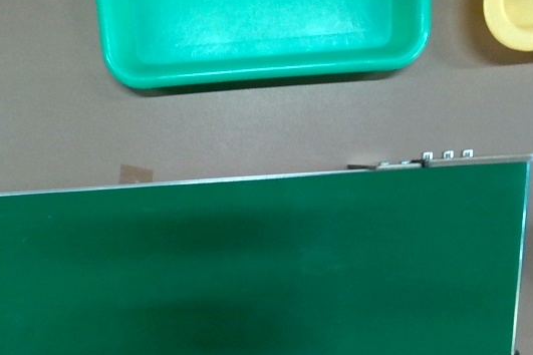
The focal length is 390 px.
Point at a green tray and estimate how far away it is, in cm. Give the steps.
Location: (166, 37)
Endpoints: (101, 38), (427, 38)
Size in the image = 427 − 101 = 326 px
Actual size ≈ 25.0 cm
Distance = focal length × actual size ÷ size in the image = 390 × 25.0 ÷ 326 = 29.9 cm
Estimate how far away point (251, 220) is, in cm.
27.9
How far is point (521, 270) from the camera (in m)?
0.290
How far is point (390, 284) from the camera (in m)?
0.287
